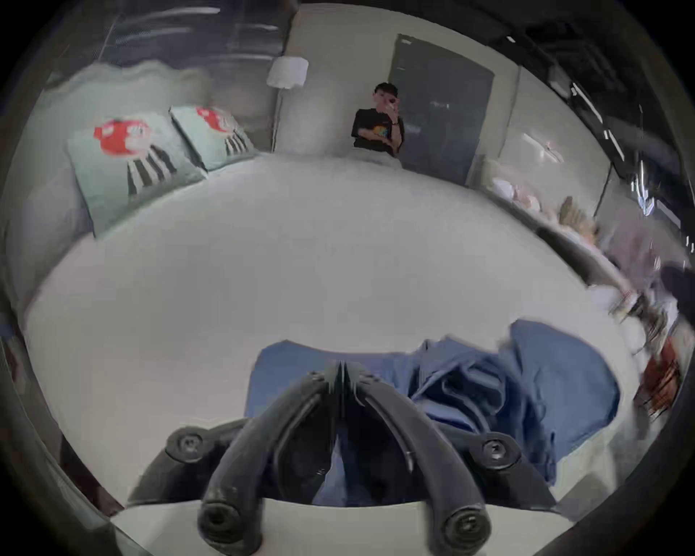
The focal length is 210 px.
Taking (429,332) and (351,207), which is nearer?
(429,332)

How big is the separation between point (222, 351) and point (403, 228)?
0.327m

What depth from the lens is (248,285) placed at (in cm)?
20.4

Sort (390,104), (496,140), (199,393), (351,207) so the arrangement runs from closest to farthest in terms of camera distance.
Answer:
(199,393), (351,207), (390,104), (496,140)

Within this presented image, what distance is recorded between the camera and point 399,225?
1.177 ft

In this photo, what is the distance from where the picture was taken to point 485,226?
0.461m

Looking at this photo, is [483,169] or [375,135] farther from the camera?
[483,169]

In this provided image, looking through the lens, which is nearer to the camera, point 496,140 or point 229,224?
point 229,224

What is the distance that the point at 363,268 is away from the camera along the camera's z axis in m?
0.248

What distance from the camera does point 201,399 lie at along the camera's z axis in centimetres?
10.7

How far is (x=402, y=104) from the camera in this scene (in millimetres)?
1944

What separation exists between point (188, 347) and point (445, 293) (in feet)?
0.901

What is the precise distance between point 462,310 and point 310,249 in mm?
203

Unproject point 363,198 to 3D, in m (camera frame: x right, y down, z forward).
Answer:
(0.036, -0.187, 0.461)

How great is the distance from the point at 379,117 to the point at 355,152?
0.443 m

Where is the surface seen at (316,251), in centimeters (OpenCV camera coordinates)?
(-4.1, -3.4, 26.5)

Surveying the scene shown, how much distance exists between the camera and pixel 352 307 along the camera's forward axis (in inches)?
7.82

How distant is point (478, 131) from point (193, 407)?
136.32 inches

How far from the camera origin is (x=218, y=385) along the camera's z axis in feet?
0.393

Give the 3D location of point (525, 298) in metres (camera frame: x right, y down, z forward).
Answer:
(0.276, 0.032, 0.240)

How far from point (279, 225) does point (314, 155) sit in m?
0.915

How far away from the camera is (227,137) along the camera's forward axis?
68.5 centimetres

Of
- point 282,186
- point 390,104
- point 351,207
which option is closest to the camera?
point 351,207
